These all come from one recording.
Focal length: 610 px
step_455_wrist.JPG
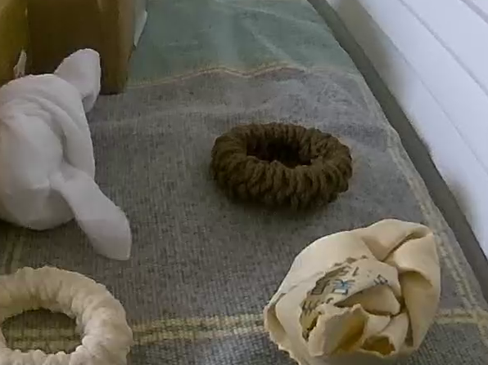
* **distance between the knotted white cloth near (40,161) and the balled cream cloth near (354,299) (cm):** 10
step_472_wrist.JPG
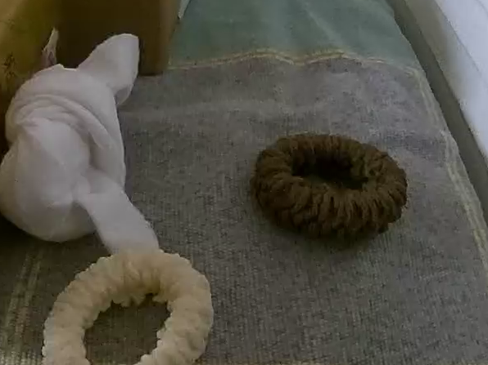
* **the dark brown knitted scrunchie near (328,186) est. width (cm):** 5
